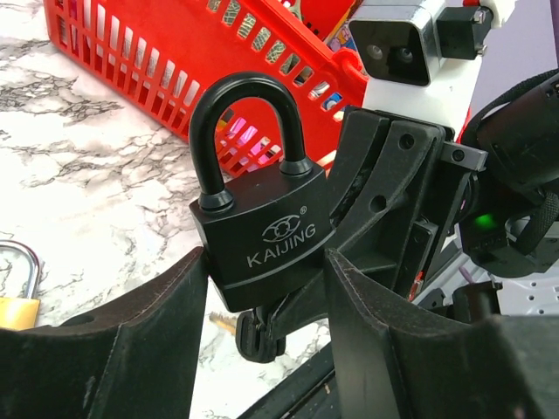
estimated depth of the spot at (125, 123): 16.1 inches.
more distant: the spot at (119, 24) or the spot at (318, 208): The spot at (119, 24).
the spot at (160, 291) distance to camera: 3.7 inches.
the spot at (101, 93) distance to camera: 16.0 inches.
range to the spot at (162, 243): 14.8 inches.
